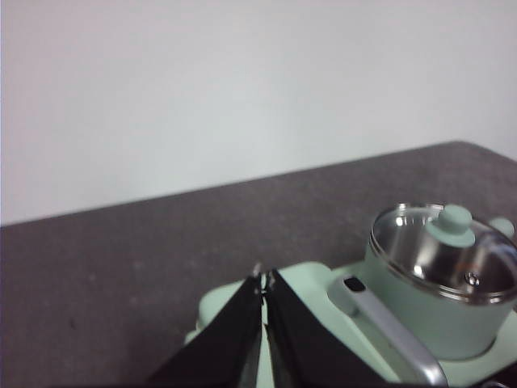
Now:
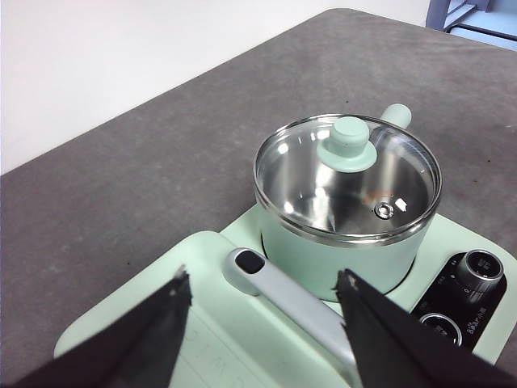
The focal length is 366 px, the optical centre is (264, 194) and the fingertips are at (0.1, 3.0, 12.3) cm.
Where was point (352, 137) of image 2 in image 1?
[458, 219]
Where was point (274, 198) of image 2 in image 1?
[385, 248]
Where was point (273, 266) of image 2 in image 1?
[372, 293]
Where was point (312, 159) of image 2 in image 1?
[419, 234]
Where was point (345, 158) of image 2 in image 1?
[448, 234]
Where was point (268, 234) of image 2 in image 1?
[370, 280]
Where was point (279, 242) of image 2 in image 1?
[380, 286]
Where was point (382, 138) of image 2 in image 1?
[483, 234]
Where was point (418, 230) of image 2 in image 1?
[497, 304]
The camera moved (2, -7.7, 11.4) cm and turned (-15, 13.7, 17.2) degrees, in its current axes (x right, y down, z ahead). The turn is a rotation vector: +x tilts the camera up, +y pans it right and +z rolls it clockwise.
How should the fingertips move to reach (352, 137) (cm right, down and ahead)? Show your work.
In image 1: (458, 219)
Lens distortion: small
Corrected for the turn = (458, 219) rotated by (15, -13.7, -17.2) degrees = (347, 82)
Shift in y = 82 - 137 = -55 px
Pixels from centre = 82 - 194 = -112 px
Depth = (focal length * move down - pixels from centre * move ahead) / shift = (366 * (-7.7) - (-112) * 11.4) / (-55) = (-2818.2 - (-1276.8)) / (-55) = -1541.4 / (-55) = 28.0 cm
Right of the camera = (x - centre x) * depth / focal length = (352 - 264) * 28.0 / 366 = 6.7 cm
Down from the camera = (y - centre y) * depth / focal length = (137 - 194) * 28.0 / 366 = -4.4 cm
From the fingertips = (right, down, depth) - fingertips = (6.7, -4.4, 28.0) - (0.1, 3.0, 12.3) = (6.6, -7.4, 15.7) cm
Would closing now pinch that exact spot? no
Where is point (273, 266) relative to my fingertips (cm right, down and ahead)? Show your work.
In image 1: (372, 293)
Lens distortion: small
Corrected for the turn = (372, 293) rotated by (15, -13.7, -17.2) degrees = (289, 173)
Shift in y = 173 - 266 = -93 px
Pixels from centre = 173 - 194 = -21 px
Depth = (focal length * move down - pixels from centre * move ahead) / shift = (366 * (-7.7) - (-21) * 11.4) / (-93) = (-2818.2 - (-239.4)) / (-93) = -2578.8 / (-93) = 27.7 cm
Right of the camera = (x - centre x) * depth / focal length = (273 - 264) * 27.7 / 366 = 0.7 cm
Down from the camera = (y - centre y) * depth / focal length = (266 - 194) * 27.7 / 366 = 5.4 cm
From the fingertips = (right, down, depth) - fingertips = (0.7, 5.4, 27.7) - (0.1, 3.0, 12.3) = (0.6, 2.4, 15.4) cm
Would closing now pinch that exact spot? no
